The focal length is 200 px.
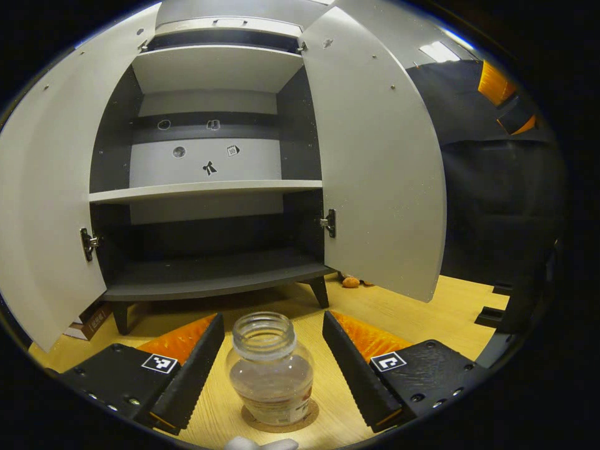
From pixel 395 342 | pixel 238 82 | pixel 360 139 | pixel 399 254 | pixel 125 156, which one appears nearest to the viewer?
pixel 395 342

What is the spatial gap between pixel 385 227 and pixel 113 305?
19.53 inches

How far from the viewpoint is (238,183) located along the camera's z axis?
0.972ft

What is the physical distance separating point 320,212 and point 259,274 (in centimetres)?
19.1

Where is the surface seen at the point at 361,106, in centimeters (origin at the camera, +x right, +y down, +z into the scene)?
(11.0, -22.0, 26.6)

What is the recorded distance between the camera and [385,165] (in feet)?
0.840

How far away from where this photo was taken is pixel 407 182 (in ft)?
0.749

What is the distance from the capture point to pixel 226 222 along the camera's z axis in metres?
0.542

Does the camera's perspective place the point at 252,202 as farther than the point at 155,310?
Yes

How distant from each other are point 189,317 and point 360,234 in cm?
41.9

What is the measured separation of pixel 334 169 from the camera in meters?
0.359

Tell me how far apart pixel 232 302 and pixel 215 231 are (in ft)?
0.760

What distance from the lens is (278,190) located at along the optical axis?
15.75 inches

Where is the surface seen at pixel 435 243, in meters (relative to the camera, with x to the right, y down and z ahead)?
(0.165, 0.024, 0.199)

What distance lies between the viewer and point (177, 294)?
266 mm

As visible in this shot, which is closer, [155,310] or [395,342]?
[395,342]

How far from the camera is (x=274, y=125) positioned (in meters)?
0.591
